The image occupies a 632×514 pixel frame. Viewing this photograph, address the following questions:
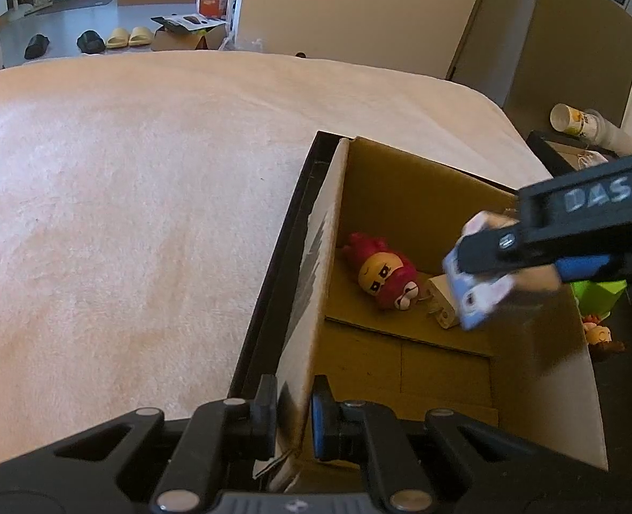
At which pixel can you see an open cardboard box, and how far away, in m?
(413,199), 0.259 m

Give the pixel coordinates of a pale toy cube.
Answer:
[482,298]

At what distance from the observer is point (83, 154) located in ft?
1.099

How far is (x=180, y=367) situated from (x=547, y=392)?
0.213 metres

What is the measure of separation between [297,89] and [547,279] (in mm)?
423

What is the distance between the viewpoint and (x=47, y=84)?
0.420 m

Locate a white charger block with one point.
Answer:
(443, 300)

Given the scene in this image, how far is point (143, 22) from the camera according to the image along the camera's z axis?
5.827 feet

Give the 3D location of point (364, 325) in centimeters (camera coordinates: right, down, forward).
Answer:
(3.1, 4.4, 25.2)

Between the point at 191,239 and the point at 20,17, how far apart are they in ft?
9.989

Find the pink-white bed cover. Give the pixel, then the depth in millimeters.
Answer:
(87,225), 276 millimeters

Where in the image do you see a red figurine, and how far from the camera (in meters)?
[384, 274], 0.249 meters

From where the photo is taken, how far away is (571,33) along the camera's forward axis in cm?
60.3

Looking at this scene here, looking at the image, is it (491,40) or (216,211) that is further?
(491,40)

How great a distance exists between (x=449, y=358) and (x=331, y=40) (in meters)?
1.456

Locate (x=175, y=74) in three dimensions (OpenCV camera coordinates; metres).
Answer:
(-0.183, -0.248, 0.468)

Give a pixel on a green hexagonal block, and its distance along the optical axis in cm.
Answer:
[598,292], 29.1 cm

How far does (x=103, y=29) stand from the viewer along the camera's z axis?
167.7cm

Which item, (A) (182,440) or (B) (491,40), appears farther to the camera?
(B) (491,40)

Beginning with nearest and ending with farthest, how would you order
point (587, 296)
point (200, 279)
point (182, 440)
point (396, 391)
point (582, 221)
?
1. point (182, 440)
2. point (582, 221)
3. point (396, 391)
4. point (200, 279)
5. point (587, 296)

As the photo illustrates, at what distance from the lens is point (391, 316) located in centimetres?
26.3

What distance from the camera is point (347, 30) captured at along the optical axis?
1361 millimetres

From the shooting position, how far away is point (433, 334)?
0.259 meters
